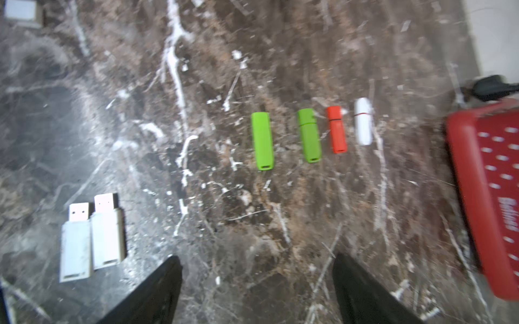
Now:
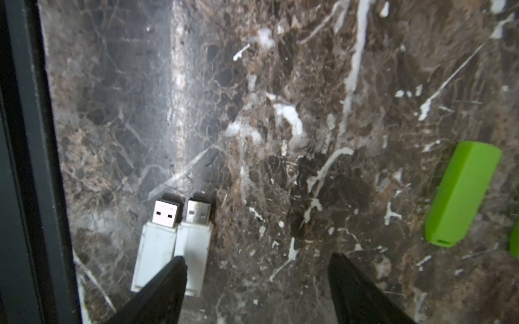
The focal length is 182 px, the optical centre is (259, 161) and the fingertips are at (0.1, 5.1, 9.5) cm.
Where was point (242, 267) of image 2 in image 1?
[151, 233]
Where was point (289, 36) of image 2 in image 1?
[137, 90]
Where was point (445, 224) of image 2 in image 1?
[259, 156]
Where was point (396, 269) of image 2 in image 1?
[254, 195]
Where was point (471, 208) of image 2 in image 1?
[268, 144]
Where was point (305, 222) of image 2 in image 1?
[185, 186]
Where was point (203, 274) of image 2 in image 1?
[120, 246]
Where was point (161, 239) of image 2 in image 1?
[79, 229]
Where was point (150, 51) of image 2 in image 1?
[49, 117]
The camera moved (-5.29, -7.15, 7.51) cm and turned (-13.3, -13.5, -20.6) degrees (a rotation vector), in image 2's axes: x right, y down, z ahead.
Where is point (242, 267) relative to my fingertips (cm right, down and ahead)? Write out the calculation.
In image 1: (151, 233)
Lens distortion: small
Without the rotation = (151, 233) rotated by (13.3, 13.5, 20.6) degrees = (197, 154)
Shift in y = 154 - 267 = -113 px
Pixels from centre = 154 - 161 = -7 px
Depth = (focal length * move down - pixels from centre * move ahead) / shift = (182 * (-7.15) - (-7) * 7.51) / (-113) = (-1301.3 - (-52.57)) / (-113) = -1248.73 / (-113) = 11.1 cm
Right of the camera ~ -1.0 cm
Down from the camera ~ 6.1 cm
From the fingertips = (right, down, depth) - fingertips = (-1.0, 6.1, 11.1) - (0.1, 5.1, 9.5) = (-1.1, 1.0, 1.6) cm
Between the fingers? maybe
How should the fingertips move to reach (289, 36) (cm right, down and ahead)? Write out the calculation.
In image 1: (137, 90)
Lens distortion: small
Without the rotation = (137, 90) rotated by (13.3, 13.5, 20.6) degrees = (218, 13)
Shift in x = 218 - 289 = -71 px
Pixels from centre = 218 - 259 = -41 px
Depth = (focal length * move right - pixels from centre * move ahead) / shift = (182 * (-5.29) - (-41) * 7.51) / (-71) = (-962.78 - (-307.91)) / (-71) = -654.87 / (-71) = 9.2 cm
Right of the camera ~ 1.6 cm
Down from the camera ~ -5.9 cm
From the fingertips = (right, down, depth) - fingertips = (1.6, -5.9, 9.2) - (0.1, 5.1, 9.5) = (1.5, -11.0, -0.3) cm
Between the fingers? no
